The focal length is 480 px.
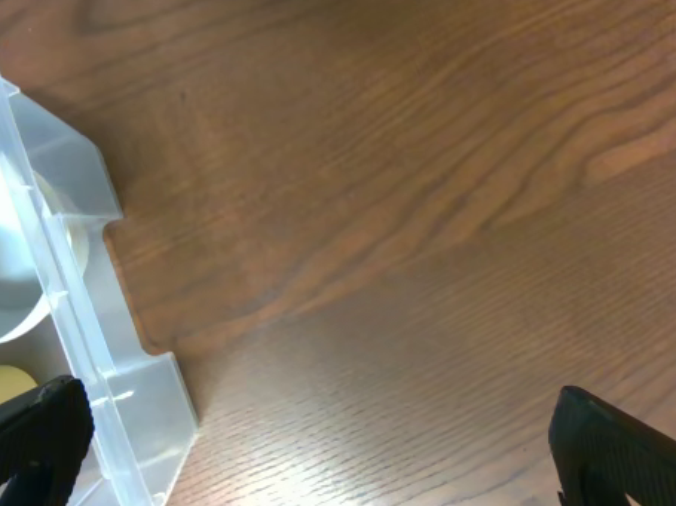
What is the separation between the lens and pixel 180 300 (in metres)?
0.339

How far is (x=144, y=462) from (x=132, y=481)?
0.020 meters

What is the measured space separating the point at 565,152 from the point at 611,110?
42 millimetres

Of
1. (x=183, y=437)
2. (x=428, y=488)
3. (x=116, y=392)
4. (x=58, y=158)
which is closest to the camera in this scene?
(x=116, y=392)

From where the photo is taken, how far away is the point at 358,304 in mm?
338

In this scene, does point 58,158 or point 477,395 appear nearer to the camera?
point 58,158

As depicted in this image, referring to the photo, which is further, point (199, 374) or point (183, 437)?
point (199, 374)

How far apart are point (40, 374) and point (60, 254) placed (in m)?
0.170

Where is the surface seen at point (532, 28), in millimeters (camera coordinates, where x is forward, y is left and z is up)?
(336, -134, 155)

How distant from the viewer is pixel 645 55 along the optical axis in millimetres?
336

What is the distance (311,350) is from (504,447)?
0.148 meters

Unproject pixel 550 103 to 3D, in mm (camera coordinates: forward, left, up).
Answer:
(336, -146, 103)

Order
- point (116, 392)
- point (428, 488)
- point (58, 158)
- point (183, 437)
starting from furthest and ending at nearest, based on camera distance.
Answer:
point (428, 488), point (183, 437), point (58, 158), point (116, 392)

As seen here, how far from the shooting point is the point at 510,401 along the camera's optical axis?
0.338m

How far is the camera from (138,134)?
339mm

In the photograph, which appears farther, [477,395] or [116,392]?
[477,395]

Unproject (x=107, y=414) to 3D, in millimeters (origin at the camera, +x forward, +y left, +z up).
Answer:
(210, 103, -72)

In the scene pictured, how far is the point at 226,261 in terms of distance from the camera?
339 mm

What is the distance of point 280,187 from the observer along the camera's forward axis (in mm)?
338

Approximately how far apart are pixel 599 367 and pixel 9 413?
35.3 cm

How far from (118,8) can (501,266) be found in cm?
33.0

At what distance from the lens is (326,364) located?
1.112 feet

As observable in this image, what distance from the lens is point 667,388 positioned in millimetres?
337
